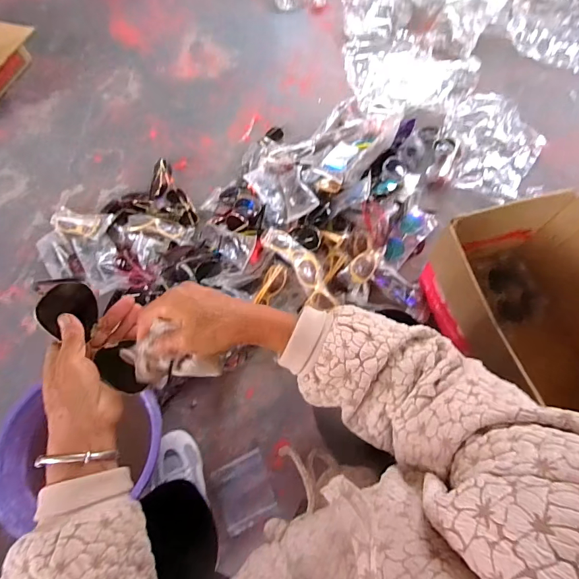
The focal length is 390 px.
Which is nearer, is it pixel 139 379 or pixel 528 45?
pixel 139 379

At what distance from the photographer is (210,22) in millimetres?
1358

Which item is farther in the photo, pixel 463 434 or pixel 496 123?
pixel 496 123

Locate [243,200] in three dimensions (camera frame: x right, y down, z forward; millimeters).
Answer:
(-117, -231, 993)

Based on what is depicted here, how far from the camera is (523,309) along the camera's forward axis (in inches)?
35.78

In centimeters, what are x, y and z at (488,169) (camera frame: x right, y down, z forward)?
(52.7, -31.9, 101.0)

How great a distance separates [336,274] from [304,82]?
71.4 cm

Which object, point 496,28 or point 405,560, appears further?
point 496,28

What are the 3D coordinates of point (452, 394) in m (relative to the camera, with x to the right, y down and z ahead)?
(0.127, 0.080, 0.311)

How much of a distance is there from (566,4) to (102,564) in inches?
76.53

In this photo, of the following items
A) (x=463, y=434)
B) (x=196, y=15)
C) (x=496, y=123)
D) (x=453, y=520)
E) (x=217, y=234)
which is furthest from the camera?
(x=196, y=15)

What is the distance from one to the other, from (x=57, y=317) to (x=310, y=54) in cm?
123.6

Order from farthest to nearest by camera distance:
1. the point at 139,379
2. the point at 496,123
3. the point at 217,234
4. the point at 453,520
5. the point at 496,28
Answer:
1. the point at 496,28
2. the point at 496,123
3. the point at 217,234
4. the point at 139,379
5. the point at 453,520

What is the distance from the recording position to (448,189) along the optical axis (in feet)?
3.356

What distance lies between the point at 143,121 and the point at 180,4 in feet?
1.970

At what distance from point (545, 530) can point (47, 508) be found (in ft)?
1.150

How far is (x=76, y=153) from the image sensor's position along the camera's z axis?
1.143 m

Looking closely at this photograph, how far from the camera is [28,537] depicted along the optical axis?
31.6cm

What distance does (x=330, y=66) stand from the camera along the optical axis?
1.216 m

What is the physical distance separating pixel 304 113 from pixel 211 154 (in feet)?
1.052

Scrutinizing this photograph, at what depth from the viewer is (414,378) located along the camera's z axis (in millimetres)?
354

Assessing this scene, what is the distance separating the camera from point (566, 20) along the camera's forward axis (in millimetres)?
1306

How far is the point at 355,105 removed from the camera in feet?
3.661
